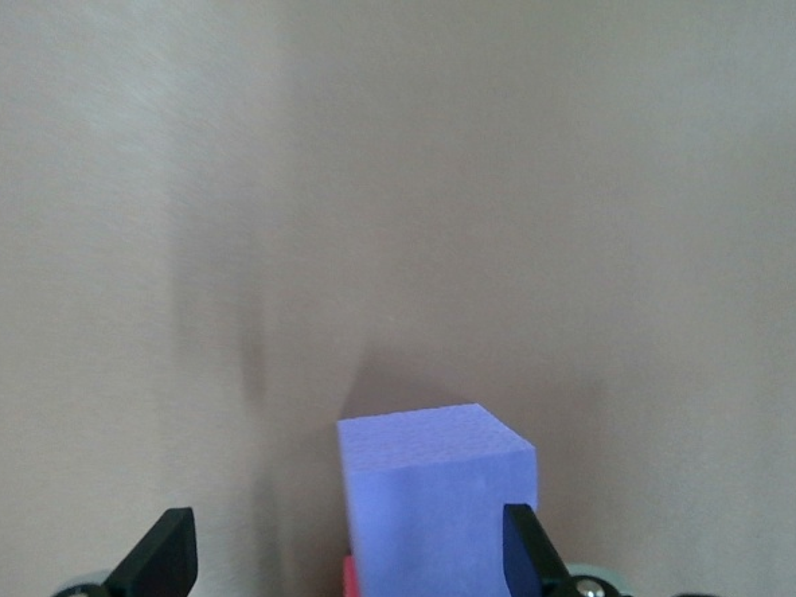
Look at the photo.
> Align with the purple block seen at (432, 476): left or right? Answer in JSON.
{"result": "right"}
